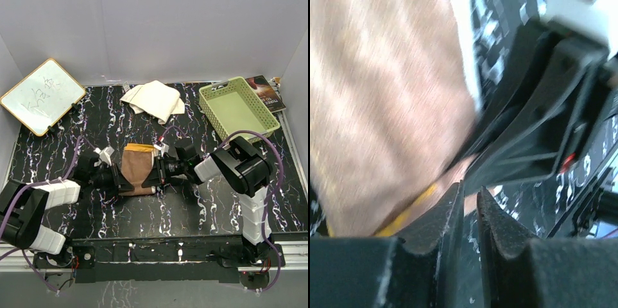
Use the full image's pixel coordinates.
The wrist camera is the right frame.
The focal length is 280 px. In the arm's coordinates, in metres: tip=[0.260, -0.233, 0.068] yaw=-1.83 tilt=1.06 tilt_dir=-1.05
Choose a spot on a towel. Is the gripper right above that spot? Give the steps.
Towel: pixel (366, 96)
Spot straight below the gripper: (419, 177)
Offset right in the image ~ -0.029 m
Offset up in the image ~ 0.050 m
Image right, in the arm's axes = (cos(yaw), sin(yaw)) = (cos(-1.83), sin(-1.83)) = (-0.256, -0.967)
Image up, in the arm's axes = (-sin(yaw), cos(yaw)) = (0.967, -0.256)
Move = offset right * image right + offset up * image up = -0.029 * (-0.256, -0.967) + 0.050 * (0.967, -0.256) = (0.056, 0.015) m
Target = tip + move = (0.260, -0.233) + (0.056, 0.015) = (0.316, -0.218) m
Distance to move = sqrt(0.056**2 + 0.015**2) = 0.058 m
Lined up (within 0.02 m)? 0.058 >= 0.02, so no
